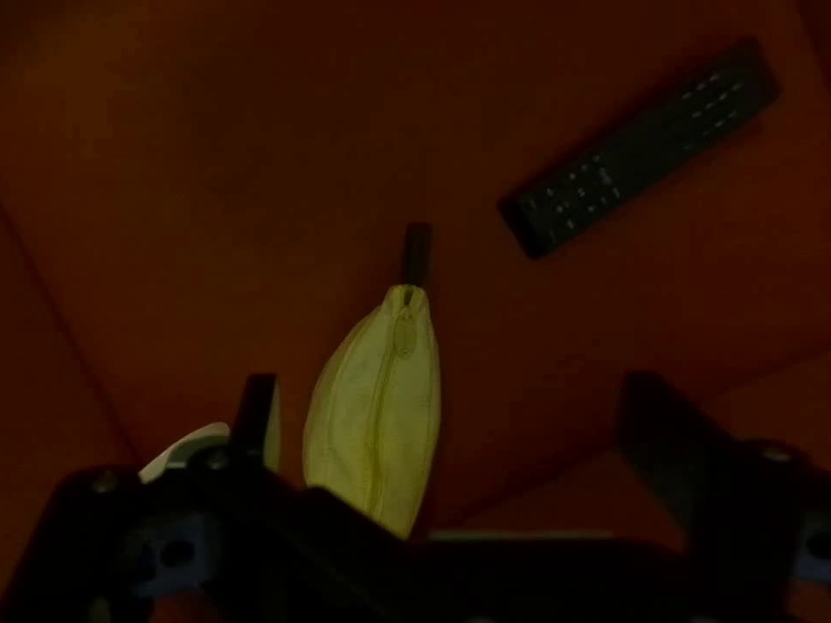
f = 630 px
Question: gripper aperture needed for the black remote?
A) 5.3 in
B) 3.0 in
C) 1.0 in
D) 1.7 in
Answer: D) 1.7 in

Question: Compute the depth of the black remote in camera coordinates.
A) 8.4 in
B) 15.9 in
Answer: B) 15.9 in

